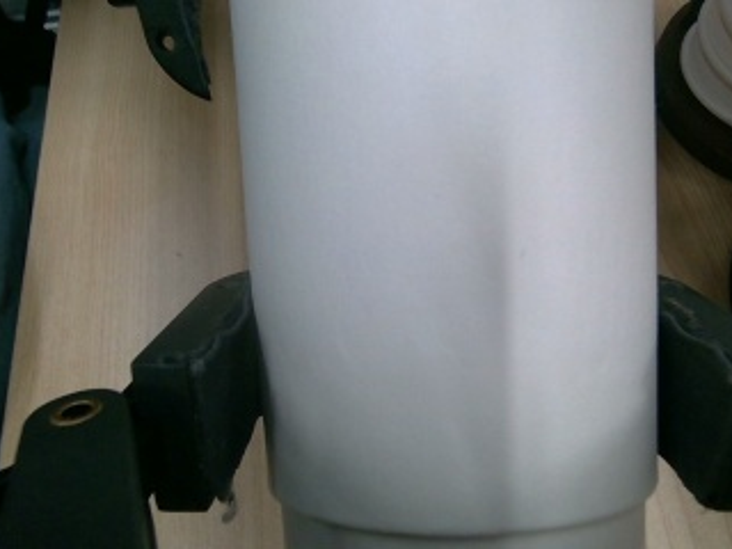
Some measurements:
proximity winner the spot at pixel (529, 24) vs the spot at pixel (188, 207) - the spot at pixel (529, 24)
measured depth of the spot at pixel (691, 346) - 6.8 cm
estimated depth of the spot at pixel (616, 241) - 6.6 cm
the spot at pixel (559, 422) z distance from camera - 6.3 cm
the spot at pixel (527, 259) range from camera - 6.2 cm
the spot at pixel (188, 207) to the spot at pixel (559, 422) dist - 18.4 cm
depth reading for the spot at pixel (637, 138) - 6.7 cm
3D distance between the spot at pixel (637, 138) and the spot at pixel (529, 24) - 2.3 cm
